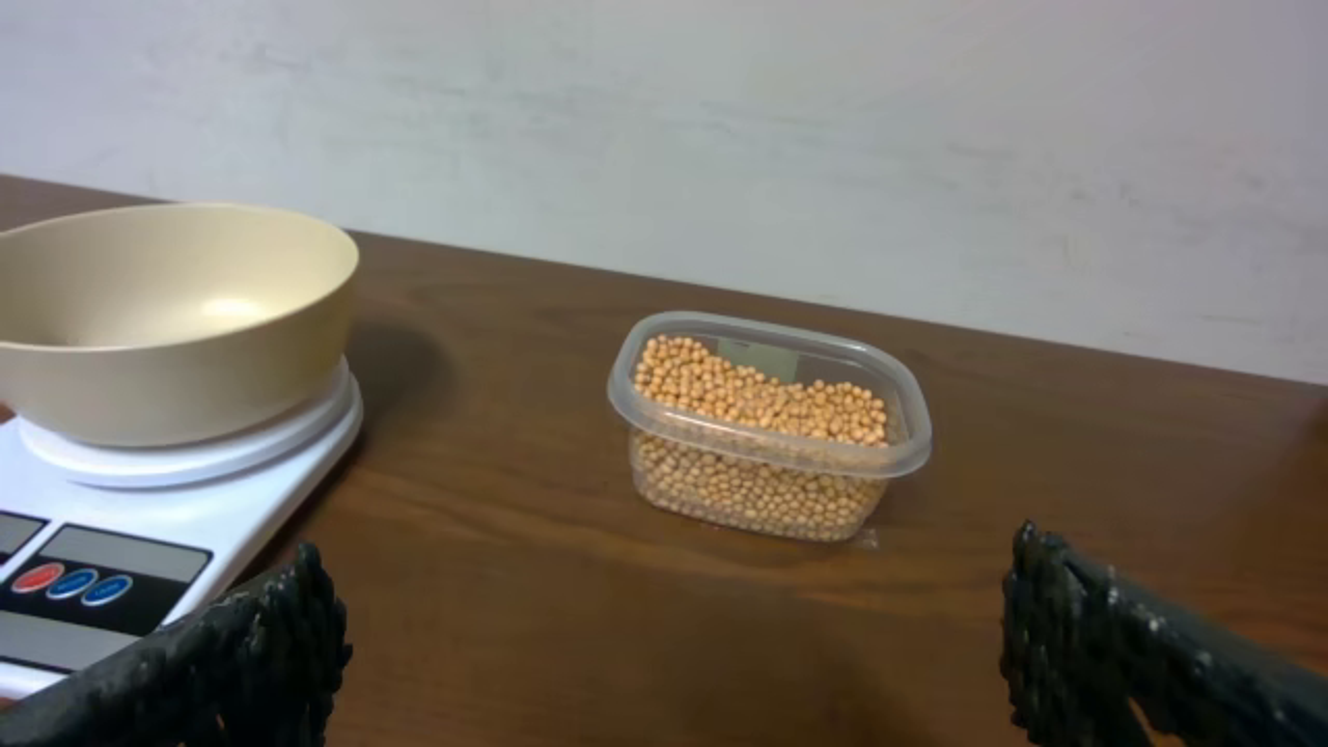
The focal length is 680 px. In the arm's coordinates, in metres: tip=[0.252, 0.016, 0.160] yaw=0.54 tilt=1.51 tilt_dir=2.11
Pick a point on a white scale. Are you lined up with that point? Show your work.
White scale: pixel (135, 526)
Going straight down, the gripper lands: below the picture
Error right in the picture ≈ -0.207 m
Error up in the picture ≈ 0.145 m
Picture right, in the arm's axes = (cos(yaw), sin(yaw)) = (cos(0.54), sin(0.54)) = (0.858, 0.514)
Picture up, in the arm's axes = (-sin(yaw), cos(yaw)) = (-0.514, 0.858)
Move = error right × picture right + error up × picture up = -0.207 × (0.858, 0.514) + 0.145 × (-0.514, 0.858) = (-0.252, 0.018) m
Goal = tip + move = (0.252, 0.016) + (-0.252, 0.018) = (0.000, 0.034) m
Length of the move = √((-0.252)² + 0.018²) = 0.253 m
Lined up (within 0.02 m)? 0.253 ≥ 0.02, so no
